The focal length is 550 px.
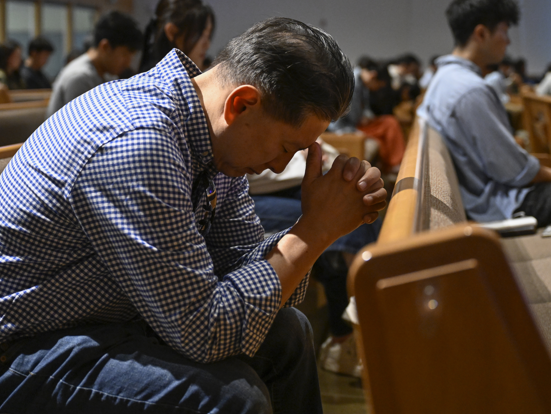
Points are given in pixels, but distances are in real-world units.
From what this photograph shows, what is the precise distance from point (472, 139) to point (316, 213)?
140 cm

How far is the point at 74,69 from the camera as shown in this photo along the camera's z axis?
2.66 m

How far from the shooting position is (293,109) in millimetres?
838

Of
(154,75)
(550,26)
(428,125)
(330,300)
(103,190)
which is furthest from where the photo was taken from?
(550,26)

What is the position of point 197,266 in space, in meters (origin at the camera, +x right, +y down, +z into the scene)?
(-0.11, 0.08, 0.76)

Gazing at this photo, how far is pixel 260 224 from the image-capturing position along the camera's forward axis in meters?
1.18

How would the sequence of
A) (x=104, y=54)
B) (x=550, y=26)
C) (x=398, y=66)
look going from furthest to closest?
(x=550, y=26) → (x=398, y=66) → (x=104, y=54)

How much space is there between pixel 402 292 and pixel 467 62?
81.4 inches

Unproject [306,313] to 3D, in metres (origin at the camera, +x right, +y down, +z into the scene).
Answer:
(0.11, 0.40, 2.05)

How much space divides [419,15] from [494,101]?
10.3 metres

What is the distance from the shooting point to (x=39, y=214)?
0.80m

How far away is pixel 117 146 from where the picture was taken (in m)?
0.75

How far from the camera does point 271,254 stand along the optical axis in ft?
2.87

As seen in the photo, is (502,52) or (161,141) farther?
(502,52)

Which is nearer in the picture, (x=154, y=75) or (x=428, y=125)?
(x=154, y=75)

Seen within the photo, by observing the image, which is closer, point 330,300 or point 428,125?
point 330,300

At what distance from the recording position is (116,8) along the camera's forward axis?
1094cm

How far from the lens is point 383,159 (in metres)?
4.38

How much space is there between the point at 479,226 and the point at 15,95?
401 cm

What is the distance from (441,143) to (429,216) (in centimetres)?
122

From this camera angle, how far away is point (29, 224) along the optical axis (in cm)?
81

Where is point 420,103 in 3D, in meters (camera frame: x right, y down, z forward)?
(1.08, -0.77, 4.10)

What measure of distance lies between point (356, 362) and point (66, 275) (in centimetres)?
119
